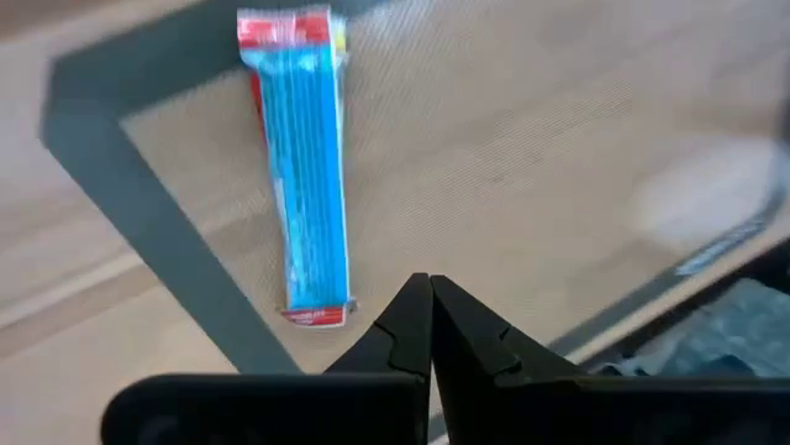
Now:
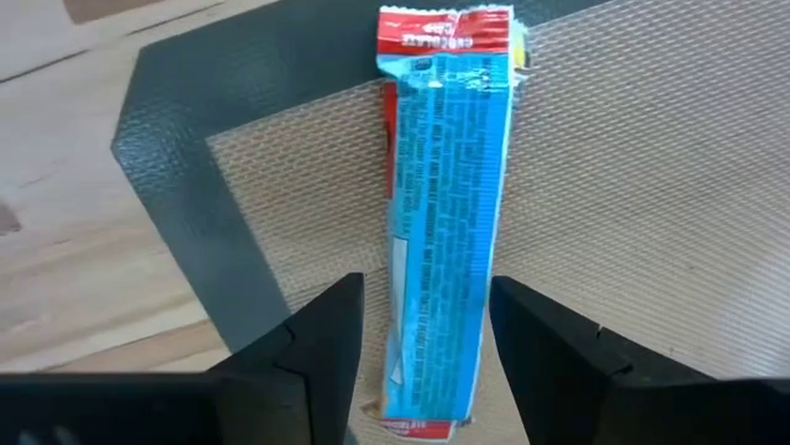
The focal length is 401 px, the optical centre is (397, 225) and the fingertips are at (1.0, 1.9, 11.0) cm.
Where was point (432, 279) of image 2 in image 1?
[304, 202]
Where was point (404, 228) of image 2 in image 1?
[278, 169]
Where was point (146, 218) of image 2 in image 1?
[80, 191]
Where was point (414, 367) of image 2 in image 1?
[303, 267]
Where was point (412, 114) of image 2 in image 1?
[271, 93]
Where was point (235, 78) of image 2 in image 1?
[134, 74]
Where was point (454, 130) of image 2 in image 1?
[299, 98]
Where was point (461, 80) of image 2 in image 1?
[300, 66]
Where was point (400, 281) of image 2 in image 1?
[282, 208]
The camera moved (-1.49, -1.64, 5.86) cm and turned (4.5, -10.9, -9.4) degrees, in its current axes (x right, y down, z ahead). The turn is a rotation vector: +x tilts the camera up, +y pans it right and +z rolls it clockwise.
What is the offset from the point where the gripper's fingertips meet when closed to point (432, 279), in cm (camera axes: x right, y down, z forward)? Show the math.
Same point in image 1: (304, 202)
Lens distortion: small
Corrected for the turn = (304, 202) rotated by (-4.5, 10.9, 9.4) degrees = (384, 225)
Shift in y = 225 - 279 = -54 px
Pixels from centre = 225 - 225 = 0 px
Depth = (focal length * move down - pixels from centre * move ahead) / shift = (401 * (-1.64) - 0 * 5.86) / (-54) = (-657.64 - 0) / (-54) = -657.64 / (-54) = 12.2 cm
Right of the camera = (x - centre x) * depth / focal length = (432 - 397) * 12.2 / 401 = 1.1 cm
Down from the camera = (y - centre y) * depth / focal length = (279 - 225) * 12.2 / 401 = 1.6 cm
Offset = (right, down, depth) - fingertips = (1.1, 1.6, 12.2) - (1.0, 1.9, 11.0) = (0.1, -0.3, 1.2) cm
Between the fingers? maybe
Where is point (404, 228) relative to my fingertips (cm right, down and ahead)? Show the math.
Same point in image 1: (278, 169)
Lens distortion: small
Corrected for the turn = (278, 169) rotated by (-4.5, 10.9, 9.4) degrees = (365, 190)
Shift in x = 365 - 404 = -39 px
Pixels from centre = 365 - 397 = -32 px
Depth = (focal length * move right - pixels from centre * move ahead) / shift = (401 * (-1.49) - (-32) * 5.86) / (-39) = (-597.49 - (-187.52)) / (-39) = -409.97 / (-39) = 10.5 cm
Right of the camera = (x - centre x) * depth / focal length = (404 - 397) * 10.5 / 401 = 0.2 cm
Down from the camera = (y - centre y) * depth / focal length = (228 - 225) * 10.5 / 401 = 0.1 cm
Offset = (right, down, depth) - fingertips = (0.2, 0.1, 10.5) - (1.0, 1.9, 11.0) = (-0.8, -1.8, -0.5) cm
Between the fingers? no
